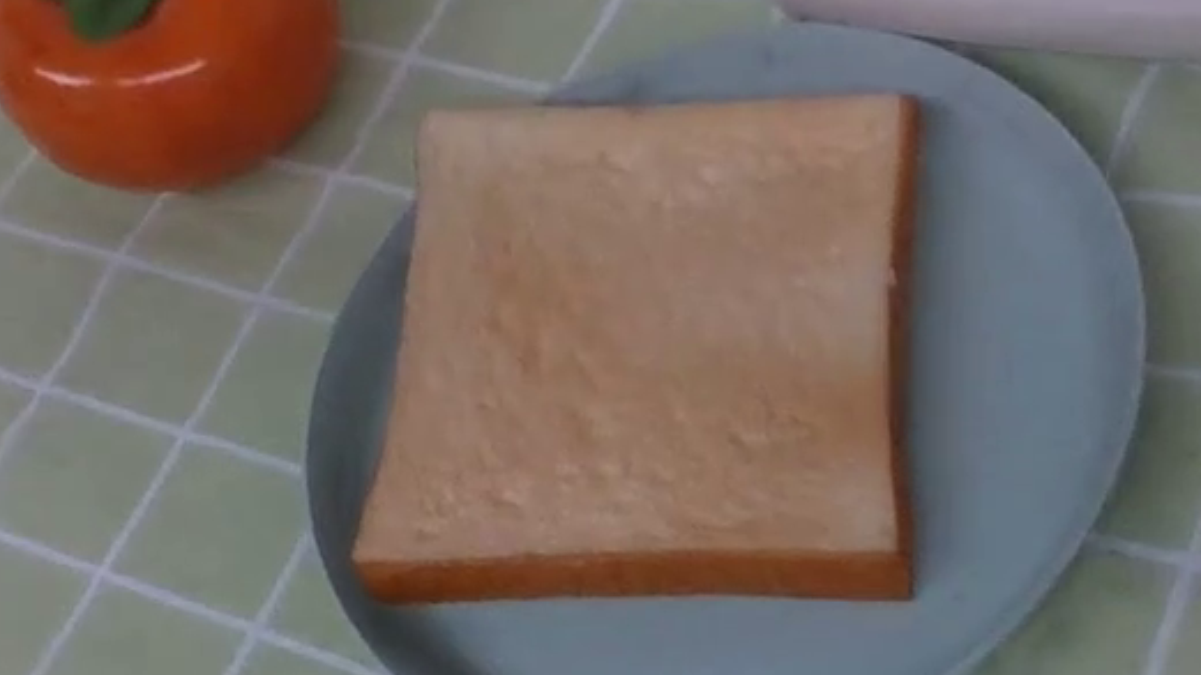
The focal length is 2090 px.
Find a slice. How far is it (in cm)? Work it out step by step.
Position in the image: (641, 448)
Opposite edges: (400, 351), (902, 346)
Size in pixels = sqrt((902 - 400)^2 + (351 - 346)^2) = 502 px
Real size ≈ 11.3 cm
Distance = focal length * real size / size in pixels = 2090 * 11.3 / 502 = 47.0 cm
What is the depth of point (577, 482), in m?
0.437
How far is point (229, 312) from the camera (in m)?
0.535
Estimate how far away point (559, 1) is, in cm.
54.8
